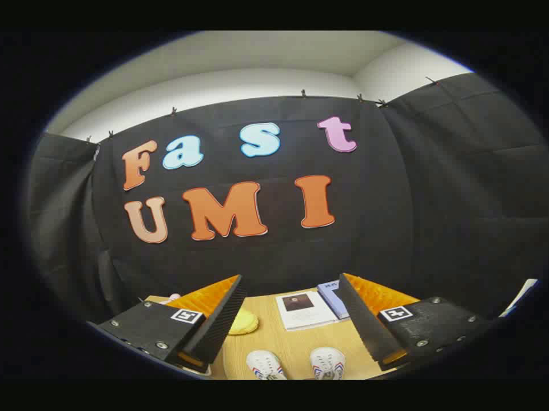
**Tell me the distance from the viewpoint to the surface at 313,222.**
0.689 meters

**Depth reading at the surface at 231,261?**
0.639 meters

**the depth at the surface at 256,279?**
0.643 meters

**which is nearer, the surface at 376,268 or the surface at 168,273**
The surface at 168,273

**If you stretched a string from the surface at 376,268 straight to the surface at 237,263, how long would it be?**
0.752 meters

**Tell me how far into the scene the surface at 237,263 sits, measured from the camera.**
0.641 meters

